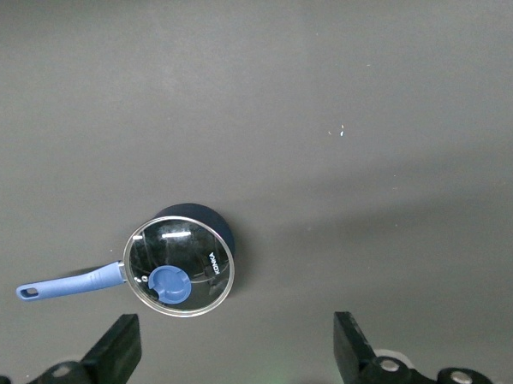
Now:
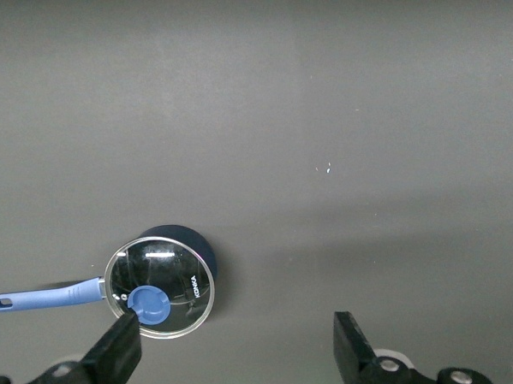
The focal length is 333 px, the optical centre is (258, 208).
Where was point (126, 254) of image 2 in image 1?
[142, 236]
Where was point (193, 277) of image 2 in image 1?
[211, 254]
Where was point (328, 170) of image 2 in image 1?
[342, 133]
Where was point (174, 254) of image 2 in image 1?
[190, 232]
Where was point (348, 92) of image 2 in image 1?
[358, 47]
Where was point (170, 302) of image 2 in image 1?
[190, 280]
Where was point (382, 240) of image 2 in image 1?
[403, 202]
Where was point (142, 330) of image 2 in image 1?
[166, 310]
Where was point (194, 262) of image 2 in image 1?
[211, 239]
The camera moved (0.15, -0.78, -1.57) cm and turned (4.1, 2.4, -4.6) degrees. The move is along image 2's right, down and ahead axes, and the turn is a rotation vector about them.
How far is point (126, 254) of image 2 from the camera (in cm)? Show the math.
Same point in image 1: (142, 236)
Lens distortion: small
With the camera's turn undone = (142, 236) rotated by (-4.1, -2.4, 4.6) degrees = (122, 251)
Parallax in x = 122 - 126 = -4 px, too small to triangulate
Estimated depth ≈ 49.6 cm
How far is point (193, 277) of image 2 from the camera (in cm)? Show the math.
Same point in image 1: (211, 254)
Lens distortion: small
With the camera's turn undone = (211, 254) rotated by (-4.1, -2.4, 4.6) degrees = (191, 274)
Parallax in y = 274 - 277 = -3 px, too small to triangulate
Estimated depth ≈ 50.6 cm
